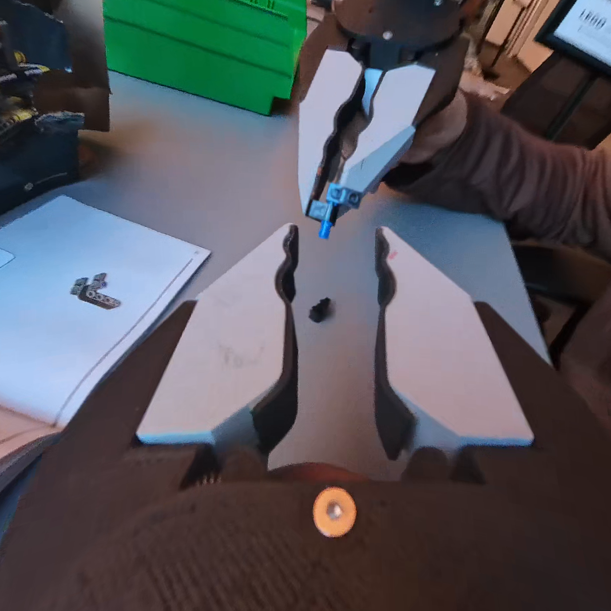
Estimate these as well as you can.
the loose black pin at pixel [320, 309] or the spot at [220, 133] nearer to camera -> the loose black pin at pixel [320, 309]
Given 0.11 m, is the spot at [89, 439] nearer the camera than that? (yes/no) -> yes
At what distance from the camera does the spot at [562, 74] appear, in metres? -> approximately 0.947 m
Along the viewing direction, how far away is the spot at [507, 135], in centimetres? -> approximately 29.3 cm
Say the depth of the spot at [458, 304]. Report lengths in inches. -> approximately 3.5 in
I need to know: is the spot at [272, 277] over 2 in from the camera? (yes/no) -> yes
